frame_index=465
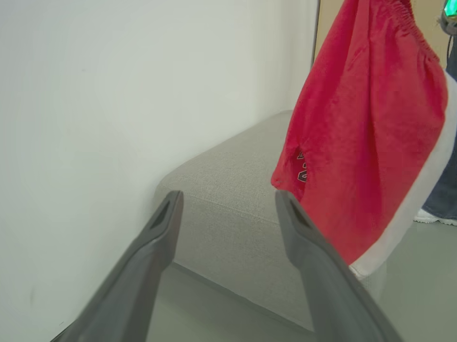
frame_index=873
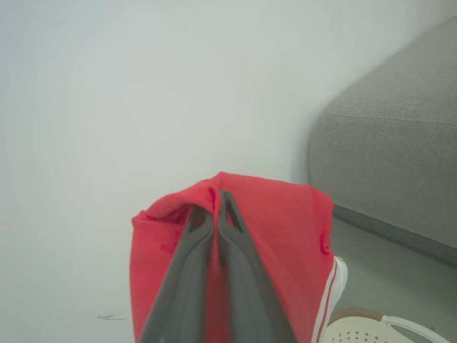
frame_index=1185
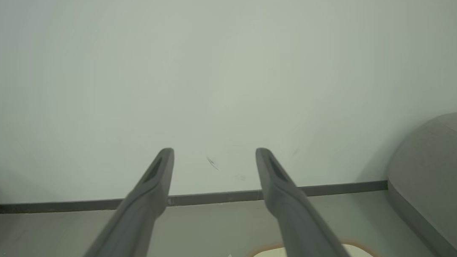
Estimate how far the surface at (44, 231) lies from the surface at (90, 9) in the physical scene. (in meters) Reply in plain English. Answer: Around 0.613 meters, point to point.
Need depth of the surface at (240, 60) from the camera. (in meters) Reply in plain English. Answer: Its depth is about 0.457 meters.
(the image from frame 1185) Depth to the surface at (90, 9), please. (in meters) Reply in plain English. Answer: It's 0.377 meters away.
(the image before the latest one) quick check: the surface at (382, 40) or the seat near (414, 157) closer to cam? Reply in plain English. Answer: Pretty sure it's the seat near (414, 157).
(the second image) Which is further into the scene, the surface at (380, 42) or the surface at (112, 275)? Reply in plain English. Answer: I think the surface at (380, 42).
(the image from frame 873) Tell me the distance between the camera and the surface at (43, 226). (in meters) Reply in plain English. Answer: Estimated at 0.292 meters.
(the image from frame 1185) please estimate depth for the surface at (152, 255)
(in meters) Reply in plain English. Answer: 0.515 meters, roughly.
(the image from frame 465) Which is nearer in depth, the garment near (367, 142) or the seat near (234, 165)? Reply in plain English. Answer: That would be the garment.
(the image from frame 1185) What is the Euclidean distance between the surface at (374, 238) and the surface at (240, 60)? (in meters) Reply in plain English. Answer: Somewhere around 0.602 meters.
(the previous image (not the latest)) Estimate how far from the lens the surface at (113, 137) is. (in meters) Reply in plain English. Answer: It's about 0.313 meters away.
